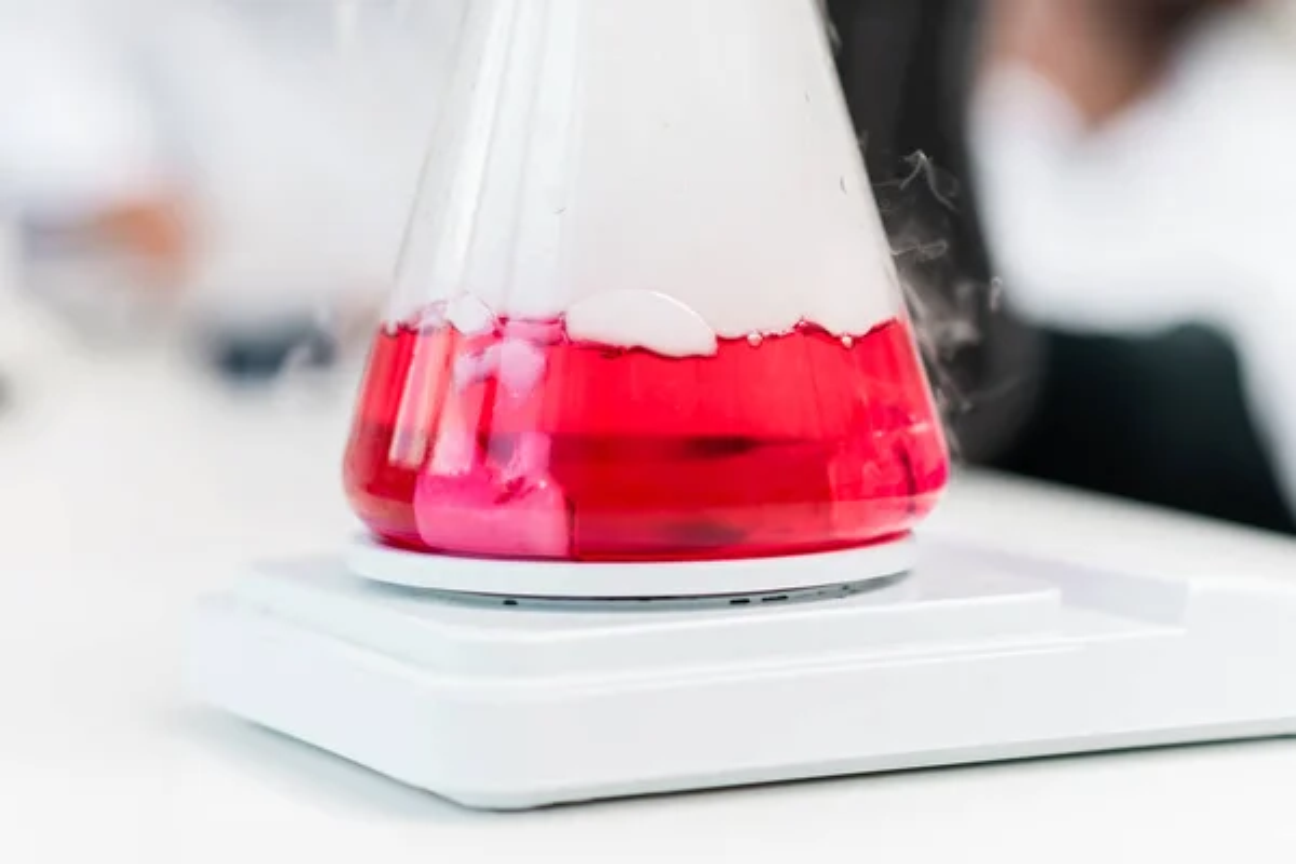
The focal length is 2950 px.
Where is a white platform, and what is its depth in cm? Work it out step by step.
Position in the image: (631, 575)
Endpoints: (351, 571), (912, 567)
Size in the image = √((912 - 351)² + (571 - 567)²) = 561 px
Actual size ≈ 10.0 cm
Distance from the camera = focal length × actual size / size in the image = 2950 × 10.0 / 561 = 52.6 cm
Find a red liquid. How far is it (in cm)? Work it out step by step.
Position in the image: (644, 443)
Endpoints: (351, 448), (942, 443)
Size in the image = √((942 - 351)² + (448 - 443)²) = 591 px
Actual size ≈ 10.6 cm
Distance from the camera = focal length × actual size / size in the image = 2950 × 10.6 / 591 = 52.9 cm
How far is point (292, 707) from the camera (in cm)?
54.1
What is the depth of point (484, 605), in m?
0.53
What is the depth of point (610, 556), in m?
0.53
